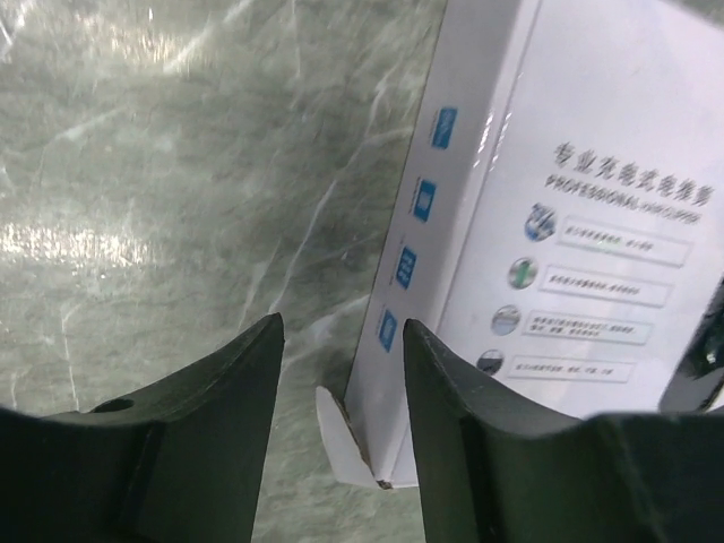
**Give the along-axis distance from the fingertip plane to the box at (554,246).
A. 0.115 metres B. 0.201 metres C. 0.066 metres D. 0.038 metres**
D.

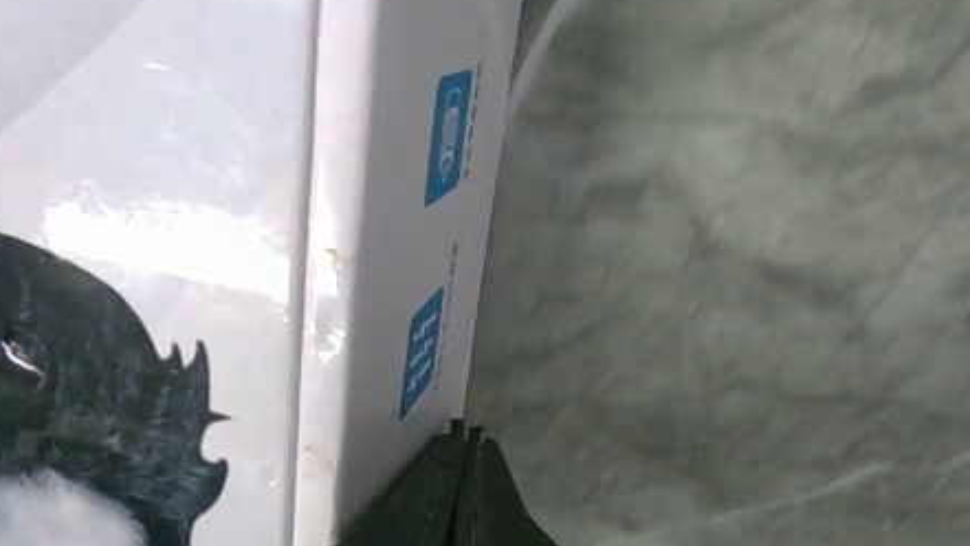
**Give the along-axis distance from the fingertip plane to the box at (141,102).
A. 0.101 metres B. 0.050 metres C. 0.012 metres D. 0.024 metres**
C.

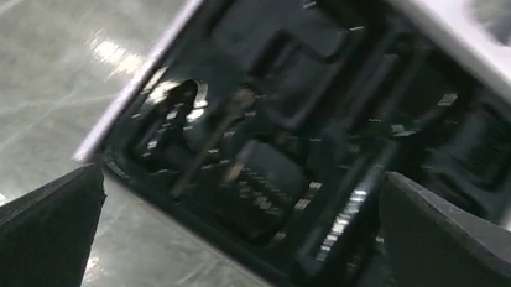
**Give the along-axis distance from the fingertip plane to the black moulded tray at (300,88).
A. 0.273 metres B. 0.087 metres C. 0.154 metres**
C.

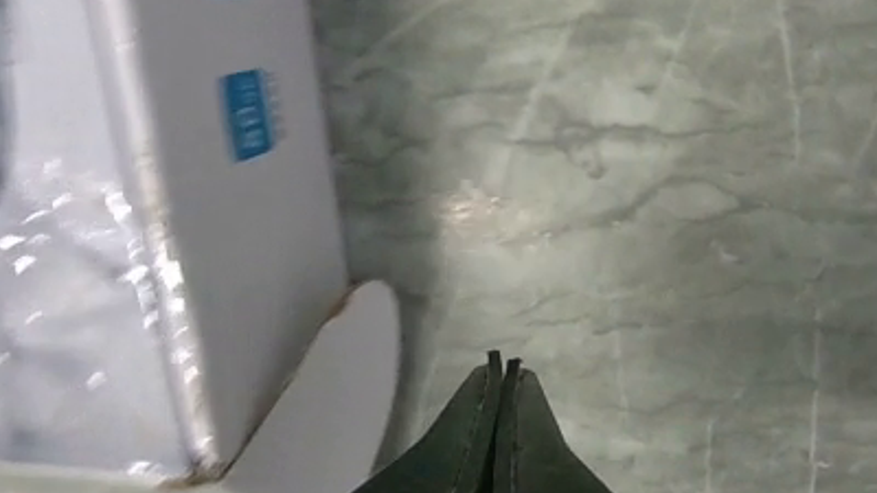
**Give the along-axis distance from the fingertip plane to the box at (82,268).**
0.013 metres.

